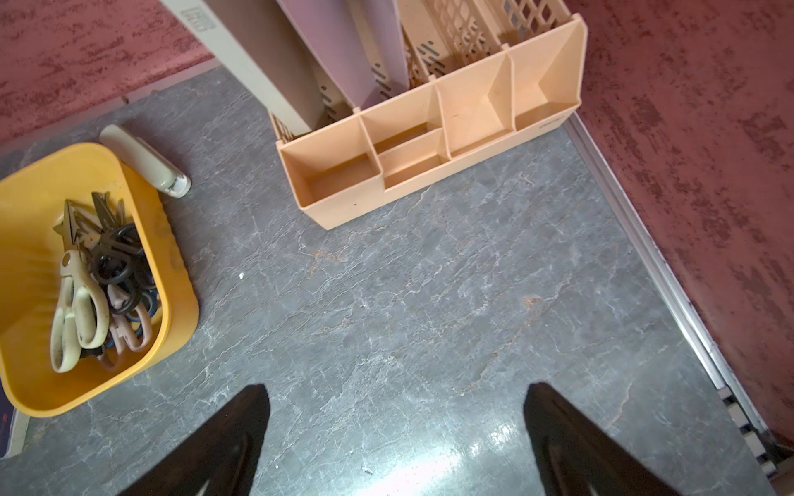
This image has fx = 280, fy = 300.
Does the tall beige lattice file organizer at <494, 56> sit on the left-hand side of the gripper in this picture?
no
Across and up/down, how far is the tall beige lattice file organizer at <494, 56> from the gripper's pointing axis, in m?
right: 0.10 metres, then up: 0.12 metres
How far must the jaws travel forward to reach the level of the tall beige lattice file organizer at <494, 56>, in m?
0.26 metres
